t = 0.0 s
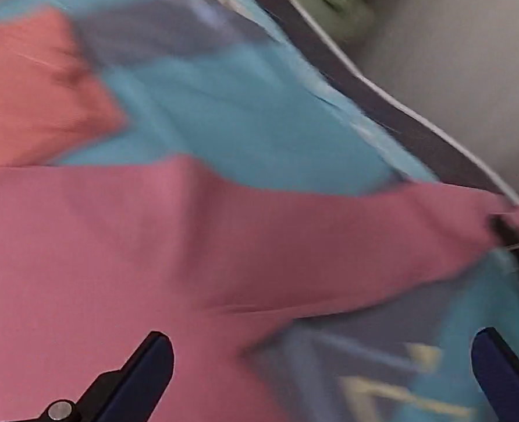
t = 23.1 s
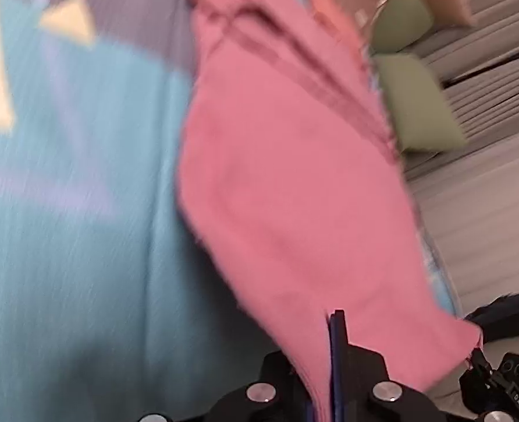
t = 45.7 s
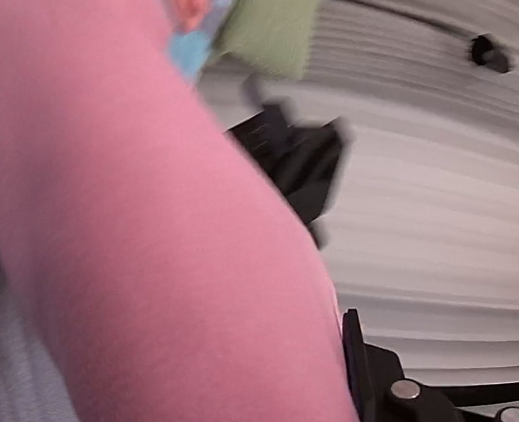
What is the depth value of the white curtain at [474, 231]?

120.3cm.

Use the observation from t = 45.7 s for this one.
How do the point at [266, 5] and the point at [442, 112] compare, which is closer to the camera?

The point at [266, 5].

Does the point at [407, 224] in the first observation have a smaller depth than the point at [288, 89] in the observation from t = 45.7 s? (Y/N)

Y.

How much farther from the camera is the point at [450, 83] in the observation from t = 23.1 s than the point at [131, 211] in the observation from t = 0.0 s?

120.5cm.

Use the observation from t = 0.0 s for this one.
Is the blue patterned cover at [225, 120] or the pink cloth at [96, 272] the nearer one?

The pink cloth.

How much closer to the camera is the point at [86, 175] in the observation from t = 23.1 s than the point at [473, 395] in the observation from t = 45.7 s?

109.8cm.

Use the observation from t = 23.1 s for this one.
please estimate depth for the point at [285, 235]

20.8cm.

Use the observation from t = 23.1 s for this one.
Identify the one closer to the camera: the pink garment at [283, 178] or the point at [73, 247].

The point at [73, 247].

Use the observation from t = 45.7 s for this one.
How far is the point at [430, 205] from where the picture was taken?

121.1cm.

